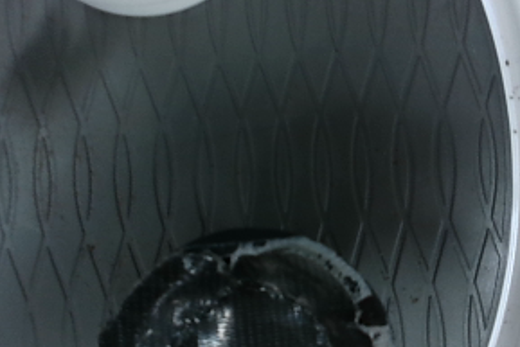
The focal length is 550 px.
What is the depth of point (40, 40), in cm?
13.7
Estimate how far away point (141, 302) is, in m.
0.097
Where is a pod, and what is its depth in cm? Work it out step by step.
Pixel: (240, 333)
Edges: (116, 316), (385, 316)
Apparent size = 385 - 116 = 269 px
Real size ≈ 4.8 cm
Depth = focal length · real size / apparent size = 550 · 4.8 / 269 = 9.8 cm
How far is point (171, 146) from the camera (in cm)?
13.7
